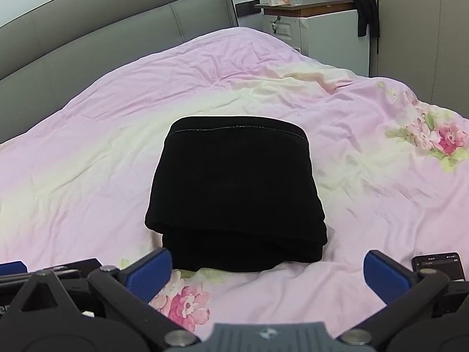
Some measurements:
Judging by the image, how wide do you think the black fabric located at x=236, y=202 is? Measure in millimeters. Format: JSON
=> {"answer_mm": 215}
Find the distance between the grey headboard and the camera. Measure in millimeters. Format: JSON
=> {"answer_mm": 886}
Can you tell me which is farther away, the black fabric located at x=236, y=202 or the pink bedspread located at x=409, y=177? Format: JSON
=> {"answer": "pink bedspread"}
